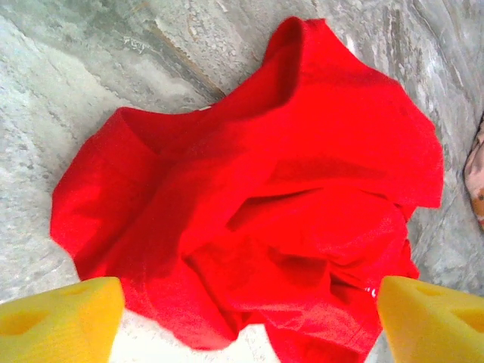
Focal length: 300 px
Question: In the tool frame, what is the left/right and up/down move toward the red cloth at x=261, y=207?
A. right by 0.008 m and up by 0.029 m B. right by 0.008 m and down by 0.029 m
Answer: B.

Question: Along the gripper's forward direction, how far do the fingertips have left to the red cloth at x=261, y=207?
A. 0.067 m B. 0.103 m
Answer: B.

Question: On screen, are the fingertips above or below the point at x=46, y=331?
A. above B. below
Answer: A.

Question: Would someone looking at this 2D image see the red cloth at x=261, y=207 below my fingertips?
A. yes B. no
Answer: B.

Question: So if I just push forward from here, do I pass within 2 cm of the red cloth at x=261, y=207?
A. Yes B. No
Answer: B.

